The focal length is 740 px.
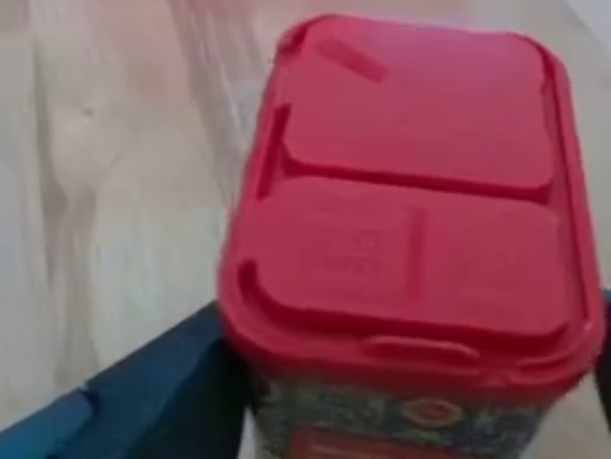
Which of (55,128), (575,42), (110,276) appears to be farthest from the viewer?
(575,42)

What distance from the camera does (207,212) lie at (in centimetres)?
19.7

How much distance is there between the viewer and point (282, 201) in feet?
0.297

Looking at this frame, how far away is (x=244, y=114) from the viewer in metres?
0.221

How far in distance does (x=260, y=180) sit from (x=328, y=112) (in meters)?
0.014

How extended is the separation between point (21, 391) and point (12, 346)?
0.012m

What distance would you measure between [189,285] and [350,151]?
98 millimetres

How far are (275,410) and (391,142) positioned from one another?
0.037 metres

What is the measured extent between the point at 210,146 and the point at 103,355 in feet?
0.227

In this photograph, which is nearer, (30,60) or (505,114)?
(505,114)

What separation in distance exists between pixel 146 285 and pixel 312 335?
0.348 feet

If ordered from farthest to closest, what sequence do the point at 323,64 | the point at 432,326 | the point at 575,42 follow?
the point at 575,42 → the point at 323,64 → the point at 432,326

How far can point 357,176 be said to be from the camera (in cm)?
9.3

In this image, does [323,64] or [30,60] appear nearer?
[323,64]

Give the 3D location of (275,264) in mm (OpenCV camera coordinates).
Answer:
(-3, 4, 86)

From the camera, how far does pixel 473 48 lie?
0.344ft

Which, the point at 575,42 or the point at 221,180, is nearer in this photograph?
the point at 221,180

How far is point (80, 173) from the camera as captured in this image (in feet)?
0.675

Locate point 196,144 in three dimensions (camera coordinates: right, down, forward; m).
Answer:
(-0.031, -0.025, 0.213)

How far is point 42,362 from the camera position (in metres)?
0.170

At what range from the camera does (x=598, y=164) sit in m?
0.208

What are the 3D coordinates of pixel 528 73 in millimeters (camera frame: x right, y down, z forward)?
(31, -22, 101)

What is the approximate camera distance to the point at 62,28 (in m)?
0.247
